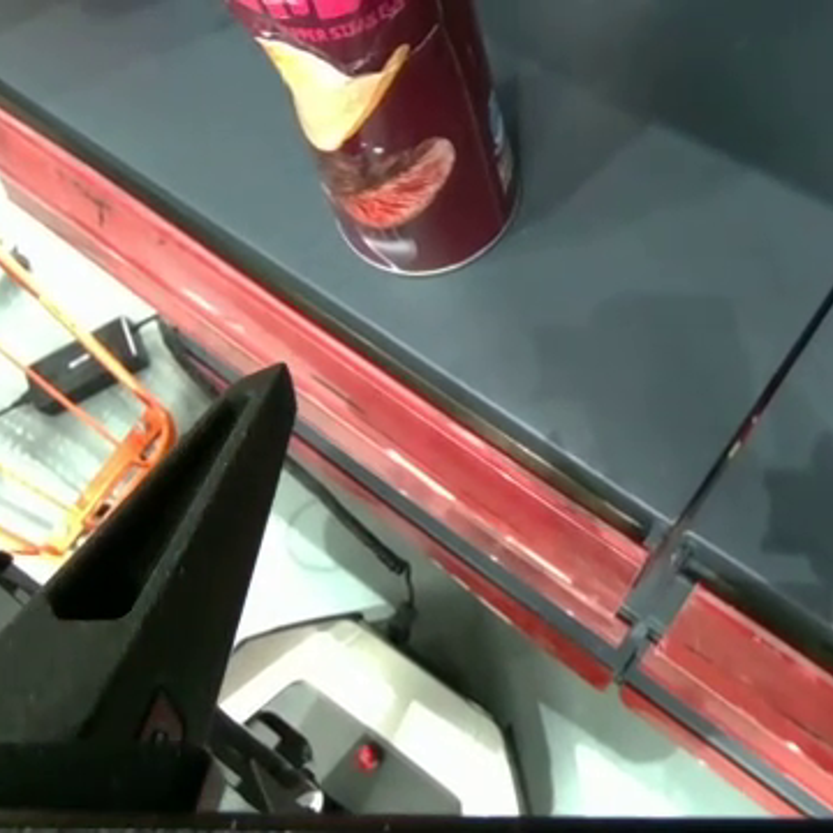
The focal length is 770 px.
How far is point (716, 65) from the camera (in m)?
0.30
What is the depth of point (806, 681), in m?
0.22
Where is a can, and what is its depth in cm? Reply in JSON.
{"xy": [378, 59], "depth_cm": 17.9}
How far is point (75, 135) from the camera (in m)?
0.32
